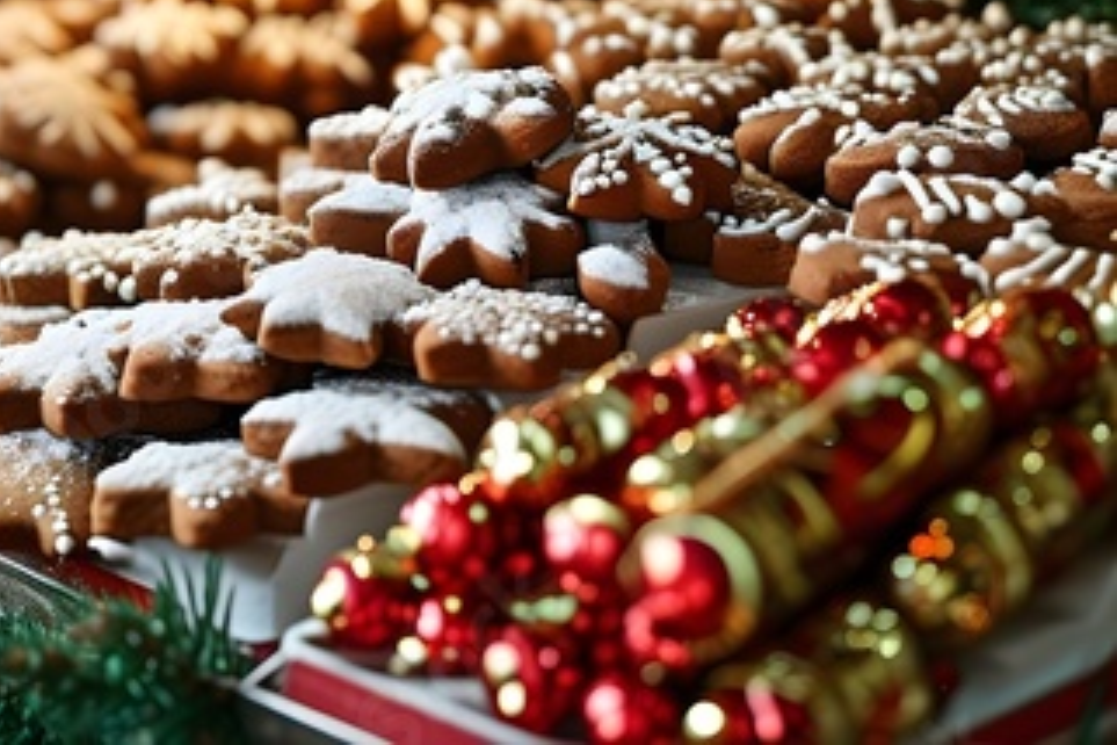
(1) Find the true width of the red ornament ball at (534, 677). Measure in meters. Digits only.
Solution: 0.026
(2) How long is the sugar-coated cookie at (367, 433) in actual size? Measure in meters. Digits only.
Solution: 0.068
(3) Along whichever side is longest, how long is the round cookie at (506, 339)? Measure in meters. Digits only.
Solution: 0.058
(4) Now find how far the brown baked cookie at (120, 374) is from the red ornament ball at (534, 677). Measure in meters. Digits only.
Solution: 0.204
